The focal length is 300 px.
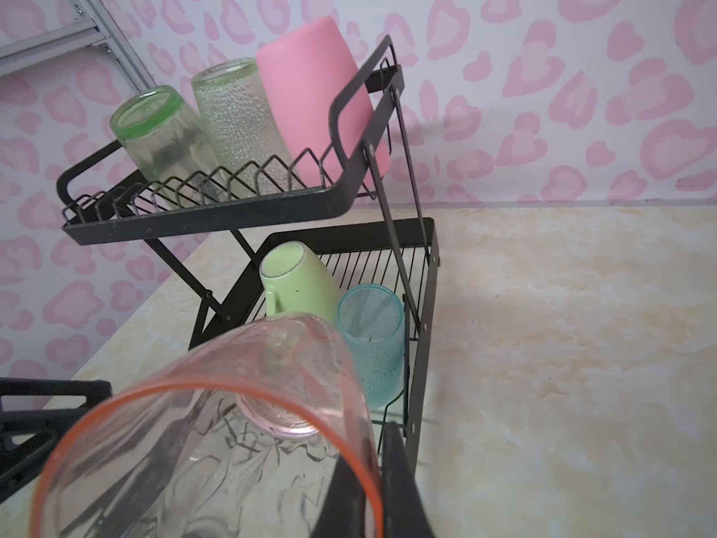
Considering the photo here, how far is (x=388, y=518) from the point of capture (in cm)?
6.1

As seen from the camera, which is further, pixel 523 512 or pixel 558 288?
pixel 558 288

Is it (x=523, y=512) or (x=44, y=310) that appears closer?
(x=523, y=512)

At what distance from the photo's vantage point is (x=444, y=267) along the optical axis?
43.1 cm

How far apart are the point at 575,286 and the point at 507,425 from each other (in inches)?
7.02

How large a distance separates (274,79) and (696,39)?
0.43 meters

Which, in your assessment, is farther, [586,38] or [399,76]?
[586,38]

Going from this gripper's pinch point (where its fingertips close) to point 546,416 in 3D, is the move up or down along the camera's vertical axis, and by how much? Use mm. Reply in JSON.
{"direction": "down", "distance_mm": 77}

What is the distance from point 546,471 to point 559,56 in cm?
42.3

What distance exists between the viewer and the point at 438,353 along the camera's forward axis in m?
0.35

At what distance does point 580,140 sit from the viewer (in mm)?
401

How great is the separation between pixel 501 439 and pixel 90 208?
16.57 inches

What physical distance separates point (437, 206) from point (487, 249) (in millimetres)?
154

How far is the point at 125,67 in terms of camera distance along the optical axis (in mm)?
628

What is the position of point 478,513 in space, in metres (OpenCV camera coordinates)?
(0.099, 0.188, 0.242)

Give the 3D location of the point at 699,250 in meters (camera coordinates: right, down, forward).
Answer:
(0.383, -0.019, 0.322)

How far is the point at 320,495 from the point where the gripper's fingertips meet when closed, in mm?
32

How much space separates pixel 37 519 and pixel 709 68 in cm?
57.8

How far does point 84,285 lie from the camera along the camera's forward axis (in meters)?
0.62

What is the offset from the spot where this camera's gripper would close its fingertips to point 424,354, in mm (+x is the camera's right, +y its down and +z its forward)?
(65, 31, 213)

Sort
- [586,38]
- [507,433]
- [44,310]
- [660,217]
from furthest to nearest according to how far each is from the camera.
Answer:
1. [44,310]
2. [660,217]
3. [586,38]
4. [507,433]

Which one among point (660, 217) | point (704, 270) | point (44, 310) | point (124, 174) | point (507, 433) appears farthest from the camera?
point (124, 174)

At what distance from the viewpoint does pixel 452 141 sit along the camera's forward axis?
479 millimetres

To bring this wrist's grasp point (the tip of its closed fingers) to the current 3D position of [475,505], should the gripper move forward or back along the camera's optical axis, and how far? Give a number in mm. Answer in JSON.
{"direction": "forward", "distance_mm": 152}

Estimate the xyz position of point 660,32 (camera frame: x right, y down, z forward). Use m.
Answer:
(0.320, -0.235, 0.307)

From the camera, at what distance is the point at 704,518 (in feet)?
0.65

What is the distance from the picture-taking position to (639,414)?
0.25 meters
